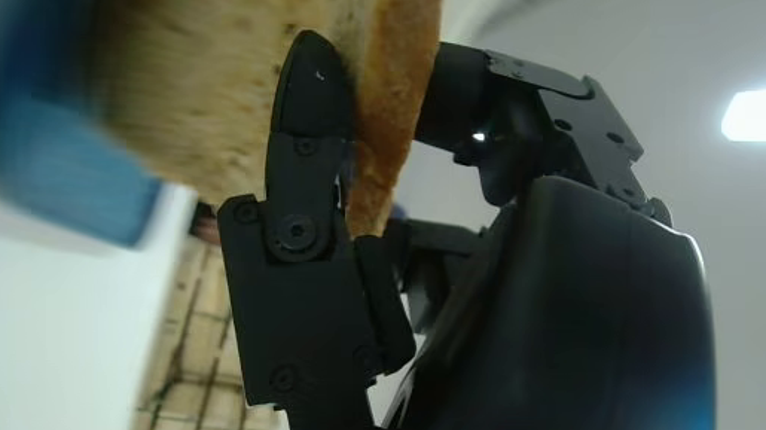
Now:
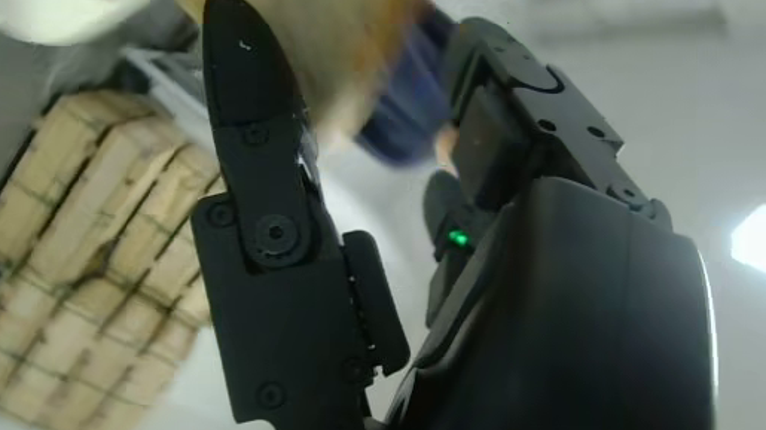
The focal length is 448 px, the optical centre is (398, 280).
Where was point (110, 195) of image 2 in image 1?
[170, 303]
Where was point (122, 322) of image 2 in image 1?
[213, 412]
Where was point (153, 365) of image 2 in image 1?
out of view
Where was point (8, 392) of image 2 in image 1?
out of view
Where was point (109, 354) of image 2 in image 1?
out of view
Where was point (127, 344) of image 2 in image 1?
out of view
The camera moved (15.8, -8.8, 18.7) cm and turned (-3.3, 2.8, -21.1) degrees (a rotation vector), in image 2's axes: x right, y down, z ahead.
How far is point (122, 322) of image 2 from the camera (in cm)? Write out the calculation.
In image 1: (213, 412)
Lens distortion: small
With the camera's turn undone = (213, 412) rotated by (3.3, -2.8, 21.1) degrees = (158, 308)
Shift in x = 158 − 122 = 36 px
Pixels from centre = 158 − 398 = -240 px
Depth = (focal length × move right − pixels from centre × move ahead) / shift = (448 × 15.8 − (-240) × 18.7) / 36 = (7078.4 − (-4488)) / 36 = 11566.4 / 36 = 321.3 cm
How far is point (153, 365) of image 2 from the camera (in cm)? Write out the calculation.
In image 1: out of view, so can't triangulate
Depth by eye ≈ 328.0 cm
